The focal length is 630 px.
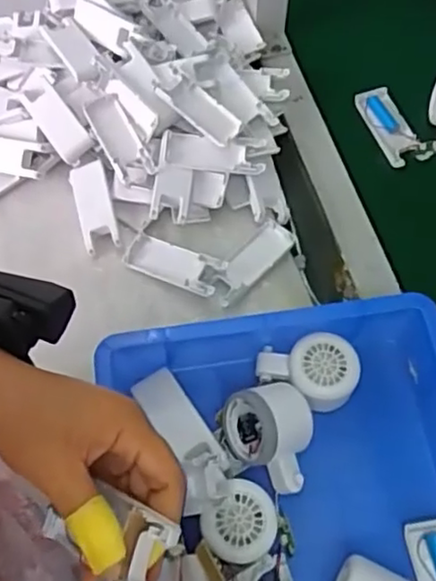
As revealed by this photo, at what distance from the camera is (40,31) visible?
67.1 cm

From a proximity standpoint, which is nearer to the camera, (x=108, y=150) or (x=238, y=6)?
(x=108, y=150)

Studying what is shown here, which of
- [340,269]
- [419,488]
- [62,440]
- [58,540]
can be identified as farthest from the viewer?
[340,269]

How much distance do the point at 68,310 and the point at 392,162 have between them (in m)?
0.450

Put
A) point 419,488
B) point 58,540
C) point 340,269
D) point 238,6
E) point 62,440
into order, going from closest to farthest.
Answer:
point 62,440, point 58,540, point 419,488, point 340,269, point 238,6

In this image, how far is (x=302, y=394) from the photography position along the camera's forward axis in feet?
1.784

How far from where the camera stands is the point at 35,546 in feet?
1.506

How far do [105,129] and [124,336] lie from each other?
0.241m

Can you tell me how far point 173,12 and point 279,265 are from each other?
324 millimetres

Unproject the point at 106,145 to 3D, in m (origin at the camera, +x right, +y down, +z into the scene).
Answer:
(-0.116, -0.152, 0.639)

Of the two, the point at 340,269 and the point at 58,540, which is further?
the point at 340,269

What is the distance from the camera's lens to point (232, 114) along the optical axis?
0.655m

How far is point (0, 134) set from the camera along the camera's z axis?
0.660 metres

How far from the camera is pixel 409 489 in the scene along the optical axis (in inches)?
21.47

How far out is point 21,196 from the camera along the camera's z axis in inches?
25.58

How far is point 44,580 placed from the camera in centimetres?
45.0

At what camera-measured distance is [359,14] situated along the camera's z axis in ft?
2.877

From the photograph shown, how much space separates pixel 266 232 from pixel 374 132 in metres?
0.184

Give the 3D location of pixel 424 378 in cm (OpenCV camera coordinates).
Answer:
(17.7, 7.4, 56.5)

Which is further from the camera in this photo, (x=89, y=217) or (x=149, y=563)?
(x=89, y=217)

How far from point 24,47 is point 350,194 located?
15.75 inches

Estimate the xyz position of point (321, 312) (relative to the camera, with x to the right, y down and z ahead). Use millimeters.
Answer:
(85, 17, 531)

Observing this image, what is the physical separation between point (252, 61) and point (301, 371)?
37.6 cm
